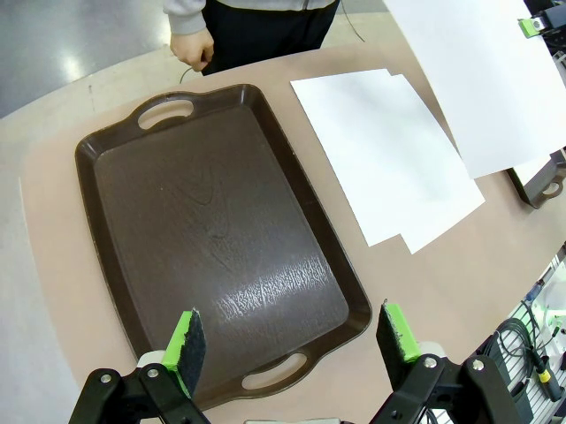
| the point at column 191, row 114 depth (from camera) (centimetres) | 44.1 |
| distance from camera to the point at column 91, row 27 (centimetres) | 147.3 |
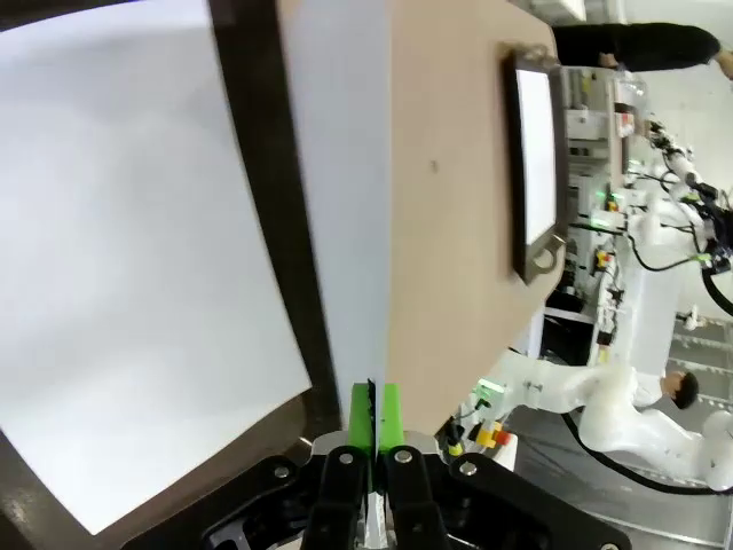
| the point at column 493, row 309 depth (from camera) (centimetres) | 62.7 |
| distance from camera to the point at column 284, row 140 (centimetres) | 25.5 |
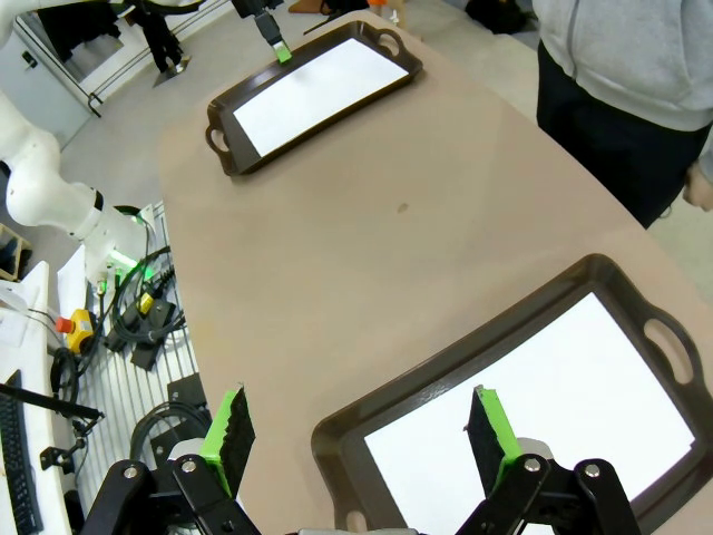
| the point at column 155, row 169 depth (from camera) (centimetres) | 233.0 |
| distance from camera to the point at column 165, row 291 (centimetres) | 79.9 |
